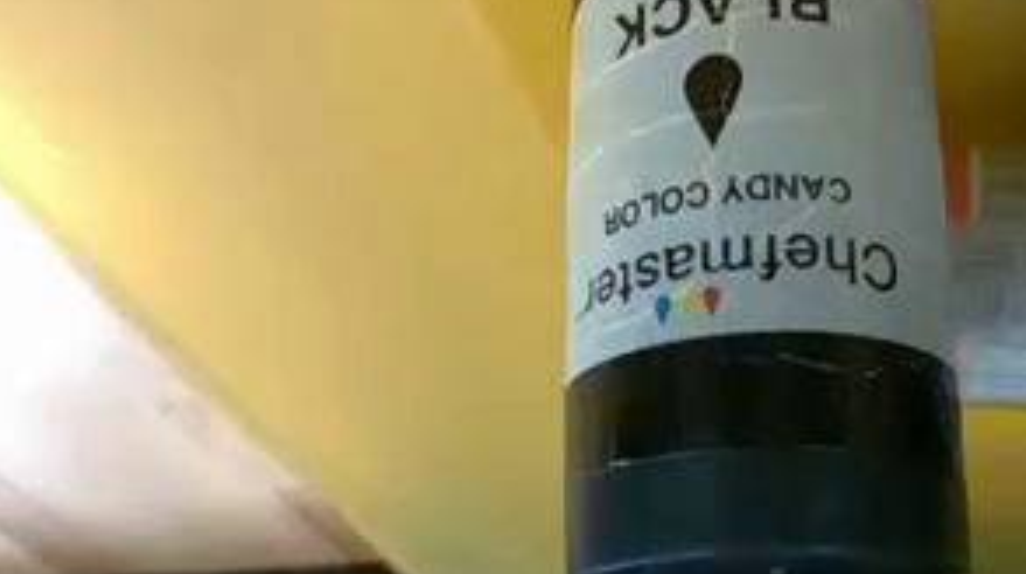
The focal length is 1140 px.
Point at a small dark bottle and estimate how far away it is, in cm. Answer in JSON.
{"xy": [765, 414], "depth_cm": 8.4}
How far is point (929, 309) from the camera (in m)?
0.09
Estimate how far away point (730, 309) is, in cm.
8.6
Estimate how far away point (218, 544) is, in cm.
28.2
